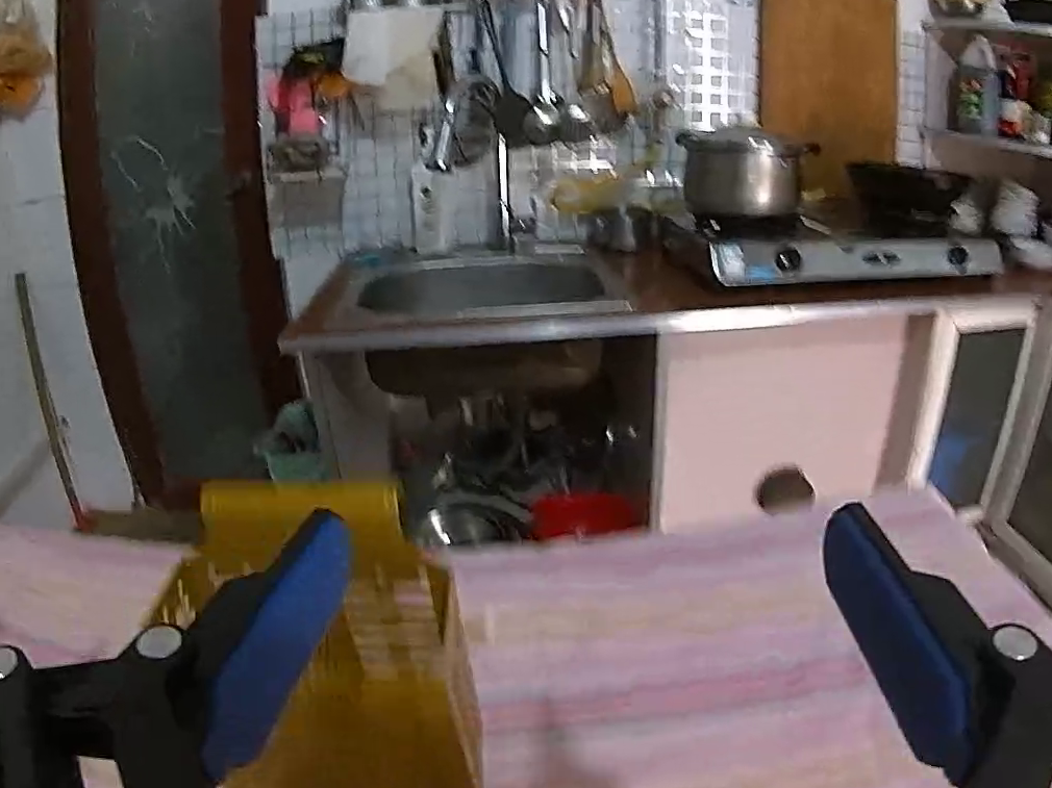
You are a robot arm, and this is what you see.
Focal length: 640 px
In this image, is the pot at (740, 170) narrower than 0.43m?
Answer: yes
